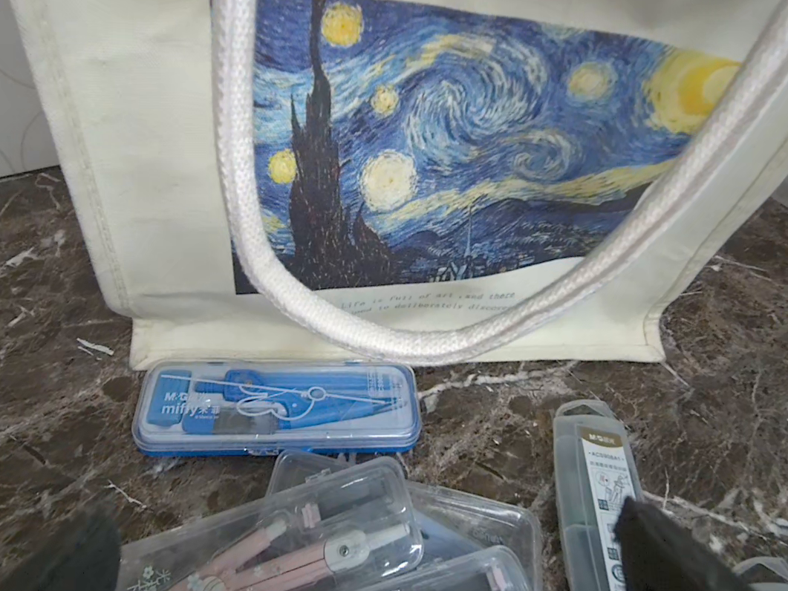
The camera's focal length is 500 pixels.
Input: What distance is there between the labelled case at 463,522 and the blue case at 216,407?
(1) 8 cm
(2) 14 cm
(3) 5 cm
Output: 2
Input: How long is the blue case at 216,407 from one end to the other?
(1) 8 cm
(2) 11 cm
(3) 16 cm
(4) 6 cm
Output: 3
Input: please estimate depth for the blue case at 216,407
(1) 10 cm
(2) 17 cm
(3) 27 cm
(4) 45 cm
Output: 3
